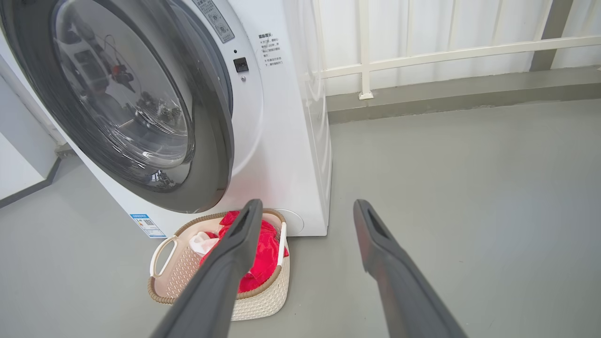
Is point 229,150 at less than 100 mm from the camera?
Answer: no
The white railing at 361,47: how much farther than point 542,253? Roughly is fine. Answer in a sentence.
Answer: It's 642 mm farther away.
In this picture, how far from the camera is point 56,99? Roughly is fine. Tell me briefly.
Answer: Looks like 462 mm.
How far apart are point 363,293 and the white railing at 361,47 in real space, point to point? Roughly is fine. Tell me briefly.
Answer: About 1042 mm apart.
Check: point 363,293 nearer than 200 mm to camera?
Answer: no
